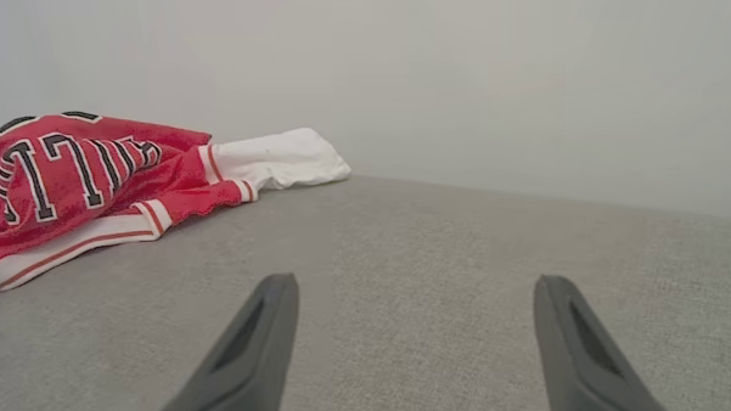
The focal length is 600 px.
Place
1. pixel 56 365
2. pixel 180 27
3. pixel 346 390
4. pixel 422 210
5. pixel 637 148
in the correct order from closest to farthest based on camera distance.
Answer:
pixel 346 390 → pixel 56 365 → pixel 422 210 → pixel 637 148 → pixel 180 27

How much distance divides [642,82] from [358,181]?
0.278 metres

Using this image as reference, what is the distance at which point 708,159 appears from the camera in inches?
21.27

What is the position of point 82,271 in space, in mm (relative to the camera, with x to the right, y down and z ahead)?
(-204, 48, 452)

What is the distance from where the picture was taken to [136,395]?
1.057 feet

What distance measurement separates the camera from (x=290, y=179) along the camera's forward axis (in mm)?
533

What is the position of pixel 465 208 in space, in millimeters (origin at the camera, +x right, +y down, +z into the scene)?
(75, 2, 450)

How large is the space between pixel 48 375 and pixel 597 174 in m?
0.495

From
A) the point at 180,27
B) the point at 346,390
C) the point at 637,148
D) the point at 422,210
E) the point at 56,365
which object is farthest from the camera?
the point at 180,27

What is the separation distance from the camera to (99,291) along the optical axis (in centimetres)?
42.4

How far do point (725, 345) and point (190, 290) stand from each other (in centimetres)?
30.9

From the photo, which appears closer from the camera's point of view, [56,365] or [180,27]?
[56,365]

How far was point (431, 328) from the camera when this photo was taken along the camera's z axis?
322 millimetres

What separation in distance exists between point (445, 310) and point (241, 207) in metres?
0.234

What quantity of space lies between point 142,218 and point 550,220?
304 millimetres

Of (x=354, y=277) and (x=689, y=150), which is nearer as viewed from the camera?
(x=354, y=277)

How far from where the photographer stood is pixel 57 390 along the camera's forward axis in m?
0.339

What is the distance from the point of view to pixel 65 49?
2.866 feet

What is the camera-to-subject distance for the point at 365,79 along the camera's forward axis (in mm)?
669

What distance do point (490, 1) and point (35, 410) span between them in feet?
1.591

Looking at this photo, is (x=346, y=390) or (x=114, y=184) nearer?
(x=346, y=390)

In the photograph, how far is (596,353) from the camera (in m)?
0.090

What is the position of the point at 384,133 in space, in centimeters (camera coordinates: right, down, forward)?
(2.3, -8.2, 68.9)
